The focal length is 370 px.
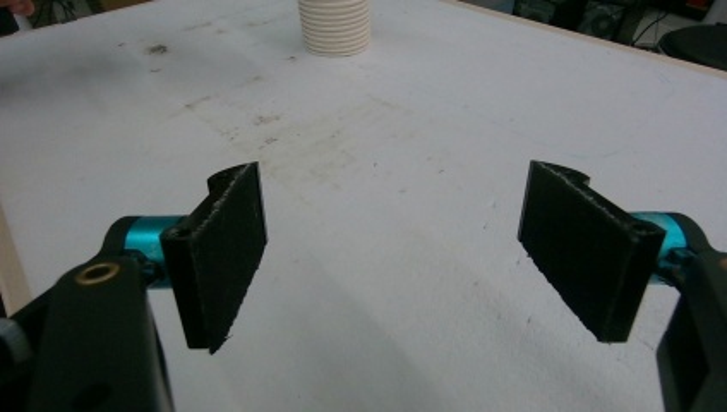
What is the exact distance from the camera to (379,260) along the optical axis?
0.653 feet

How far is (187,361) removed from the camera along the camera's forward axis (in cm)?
16.3

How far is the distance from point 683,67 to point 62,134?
54.3cm

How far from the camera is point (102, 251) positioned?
80 mm

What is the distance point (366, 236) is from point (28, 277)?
0.183 meters

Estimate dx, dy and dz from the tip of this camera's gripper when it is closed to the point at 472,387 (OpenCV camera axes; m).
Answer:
(0.036, 0.068, 0.040)

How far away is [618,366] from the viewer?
0.156 meters

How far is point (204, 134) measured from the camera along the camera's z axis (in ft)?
0.946

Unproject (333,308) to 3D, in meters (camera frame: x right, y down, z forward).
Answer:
(-0.014, 0.049, 0.180)

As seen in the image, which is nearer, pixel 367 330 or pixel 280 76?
pixel 367 330

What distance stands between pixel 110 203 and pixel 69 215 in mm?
24

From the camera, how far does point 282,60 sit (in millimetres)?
378

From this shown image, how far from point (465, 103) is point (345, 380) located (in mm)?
237

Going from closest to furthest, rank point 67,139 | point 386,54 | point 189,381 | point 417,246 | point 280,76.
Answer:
1. point 189,381
2. point 417,246
3. point 67,139
4. point 280,76
5. point 386,54

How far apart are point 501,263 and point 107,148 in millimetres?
288

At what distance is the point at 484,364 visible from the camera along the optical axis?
0.159 m

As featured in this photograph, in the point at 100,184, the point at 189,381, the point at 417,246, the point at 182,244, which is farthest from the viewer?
the point at 100,184

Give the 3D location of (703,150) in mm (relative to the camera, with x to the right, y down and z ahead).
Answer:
(236, -38, 257)

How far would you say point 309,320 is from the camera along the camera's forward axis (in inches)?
6.92

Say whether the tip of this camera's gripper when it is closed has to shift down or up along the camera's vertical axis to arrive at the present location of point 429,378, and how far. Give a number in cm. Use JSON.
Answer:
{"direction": "down", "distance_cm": 6.6}

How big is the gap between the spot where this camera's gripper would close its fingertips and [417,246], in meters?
0.096

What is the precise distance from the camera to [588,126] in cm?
28.1

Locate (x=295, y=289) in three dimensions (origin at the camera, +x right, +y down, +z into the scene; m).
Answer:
(-0.034, 0.042, 0.188)

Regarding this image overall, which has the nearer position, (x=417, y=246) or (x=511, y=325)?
(x=511, y=325)

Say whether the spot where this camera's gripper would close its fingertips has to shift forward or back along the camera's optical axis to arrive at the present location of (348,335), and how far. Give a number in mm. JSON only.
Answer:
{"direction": "forward", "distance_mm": 57}

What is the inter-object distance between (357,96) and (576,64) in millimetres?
215

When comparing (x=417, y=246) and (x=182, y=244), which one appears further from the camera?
(x=417, y=246)
